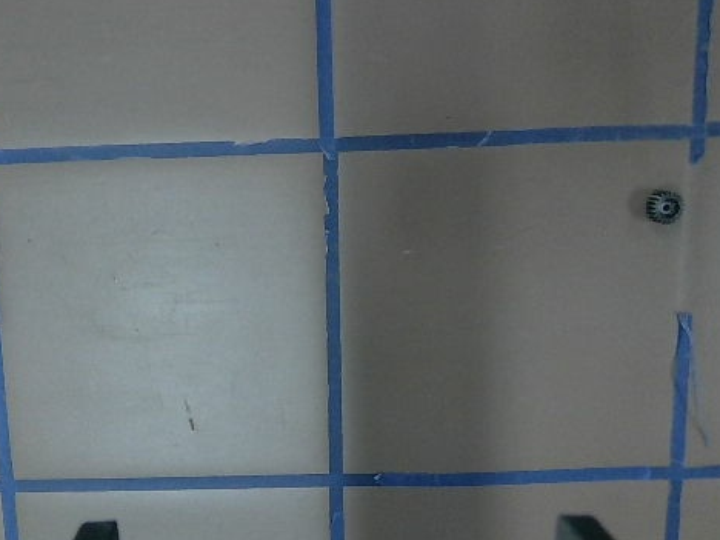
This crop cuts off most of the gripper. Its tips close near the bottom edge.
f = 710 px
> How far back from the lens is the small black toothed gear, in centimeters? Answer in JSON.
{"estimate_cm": 47.3}
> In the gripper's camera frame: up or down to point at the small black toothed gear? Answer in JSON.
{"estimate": "up"}
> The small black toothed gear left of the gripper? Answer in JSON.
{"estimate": false}
